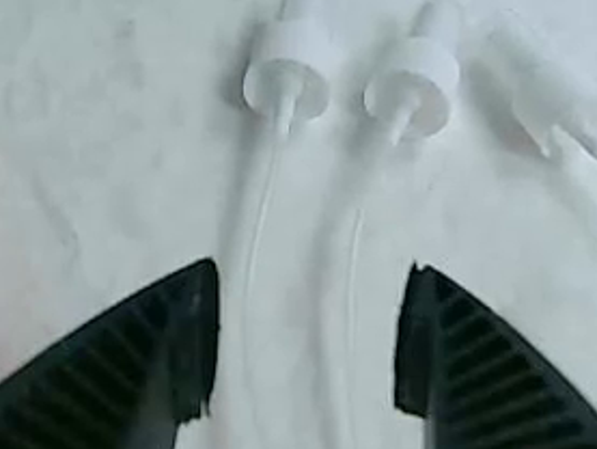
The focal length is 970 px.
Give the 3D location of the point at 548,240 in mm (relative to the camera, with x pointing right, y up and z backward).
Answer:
(66, -4, -259)

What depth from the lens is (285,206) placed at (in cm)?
24.8

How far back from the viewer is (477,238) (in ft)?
0.836

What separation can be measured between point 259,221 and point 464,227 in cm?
5.5

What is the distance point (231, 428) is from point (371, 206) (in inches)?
2.80

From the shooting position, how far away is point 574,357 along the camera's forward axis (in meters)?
0.241

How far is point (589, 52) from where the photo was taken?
0.302 metres

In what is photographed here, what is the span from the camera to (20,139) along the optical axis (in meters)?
0.242

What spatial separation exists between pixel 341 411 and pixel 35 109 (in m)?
0.109

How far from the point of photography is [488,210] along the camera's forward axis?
0.260m

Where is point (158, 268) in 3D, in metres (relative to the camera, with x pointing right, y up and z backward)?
(-0.033, -0.010, -0.231)

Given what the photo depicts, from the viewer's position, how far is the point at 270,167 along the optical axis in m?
0.254

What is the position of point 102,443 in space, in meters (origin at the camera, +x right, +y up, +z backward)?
(-0.020, -0.022, -0.099)

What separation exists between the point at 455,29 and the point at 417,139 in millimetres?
40

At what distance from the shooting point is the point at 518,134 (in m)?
0.277

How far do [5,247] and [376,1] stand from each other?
0.138m

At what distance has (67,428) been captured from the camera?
0.328 feet
